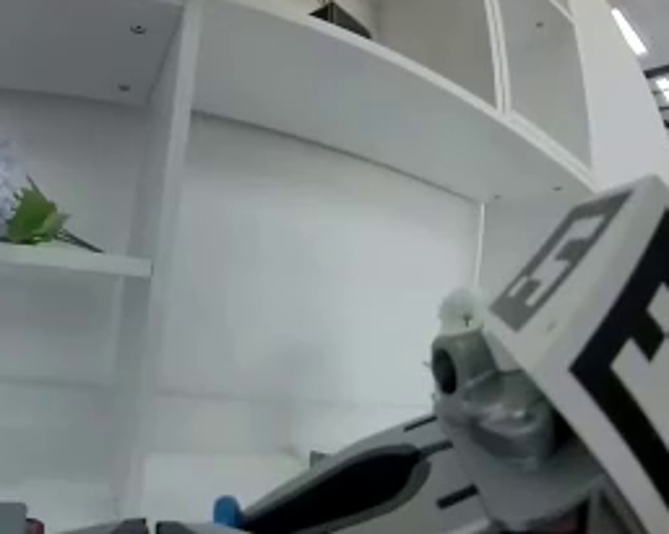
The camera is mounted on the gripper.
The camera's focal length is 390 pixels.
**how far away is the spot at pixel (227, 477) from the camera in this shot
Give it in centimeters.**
45.0 cm

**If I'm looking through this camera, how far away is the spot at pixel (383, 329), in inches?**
29.0 in

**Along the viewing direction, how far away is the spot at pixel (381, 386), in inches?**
28.9 in

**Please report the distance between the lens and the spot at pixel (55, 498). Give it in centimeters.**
26.4 cm

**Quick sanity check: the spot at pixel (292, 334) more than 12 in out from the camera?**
Yes

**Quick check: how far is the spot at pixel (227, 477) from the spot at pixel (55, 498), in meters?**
0.230 m

